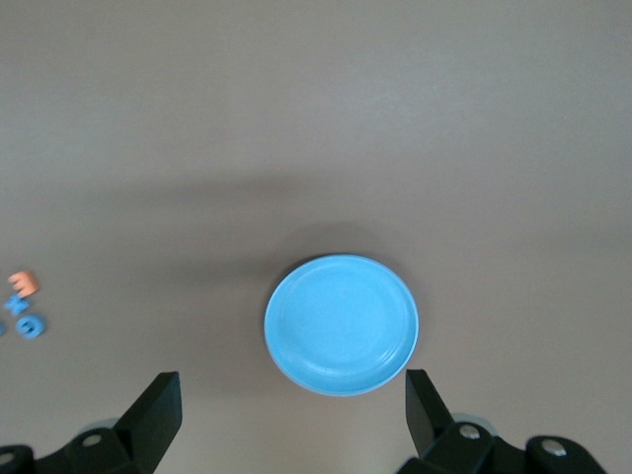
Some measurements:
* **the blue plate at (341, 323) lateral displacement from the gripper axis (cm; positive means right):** 4.5
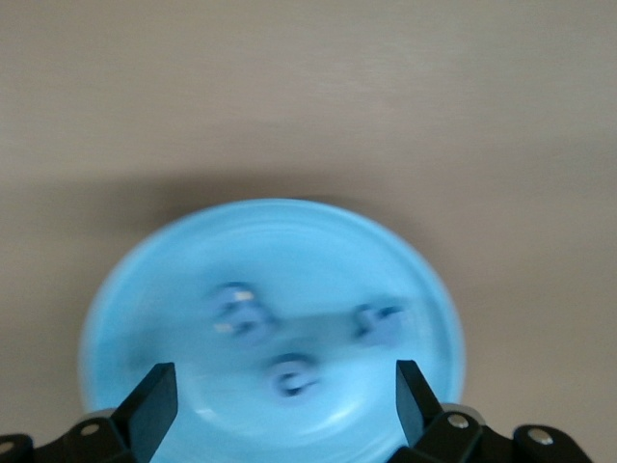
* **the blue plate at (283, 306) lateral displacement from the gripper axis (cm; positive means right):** -0.4
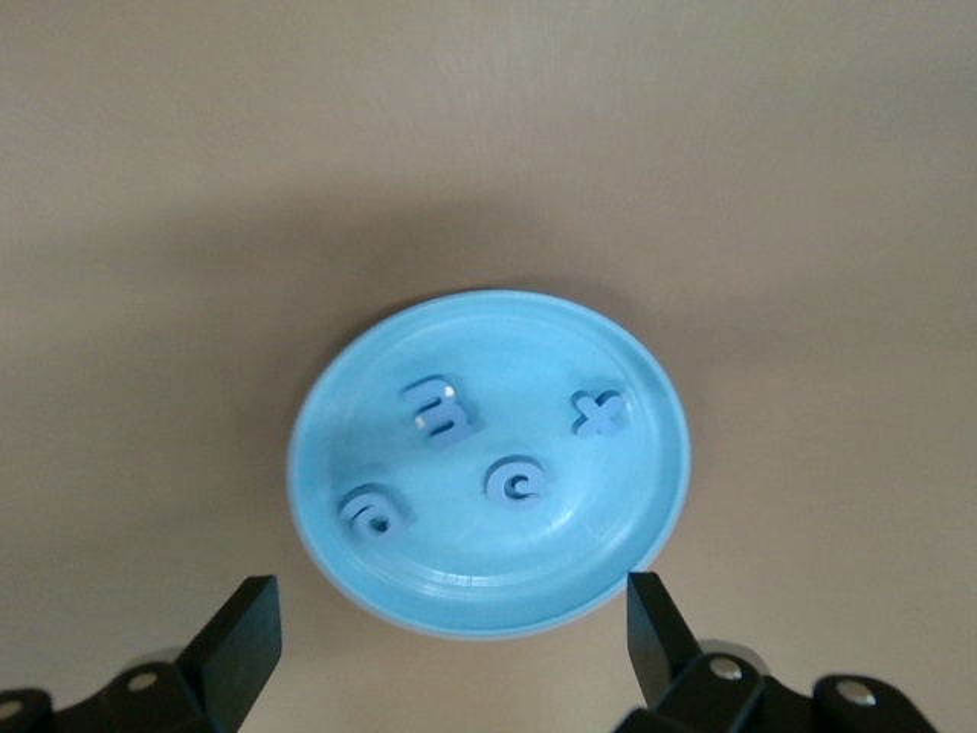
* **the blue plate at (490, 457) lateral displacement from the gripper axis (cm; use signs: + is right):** 1.2
